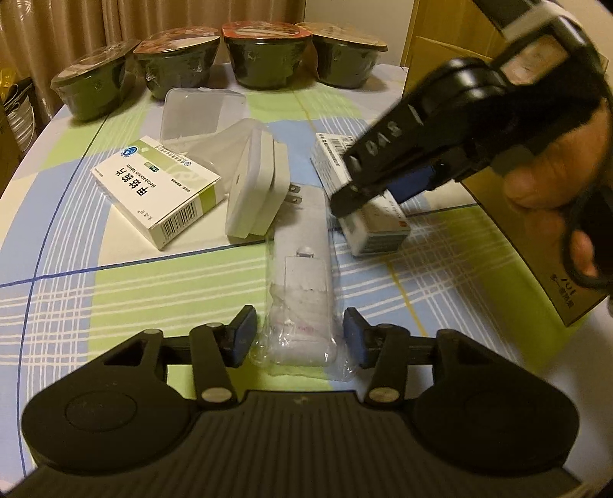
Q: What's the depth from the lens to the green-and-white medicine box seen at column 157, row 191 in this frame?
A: ~19.7 cm
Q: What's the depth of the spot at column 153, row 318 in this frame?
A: ~16.1 cm
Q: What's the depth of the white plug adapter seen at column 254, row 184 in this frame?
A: ~16.7 cm
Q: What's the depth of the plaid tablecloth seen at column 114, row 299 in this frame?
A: ~16.4 cm
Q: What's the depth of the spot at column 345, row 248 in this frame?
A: ~21.2 cm
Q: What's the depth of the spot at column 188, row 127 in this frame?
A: ~23.3 cm
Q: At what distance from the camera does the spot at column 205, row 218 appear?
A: ~21.7 cm
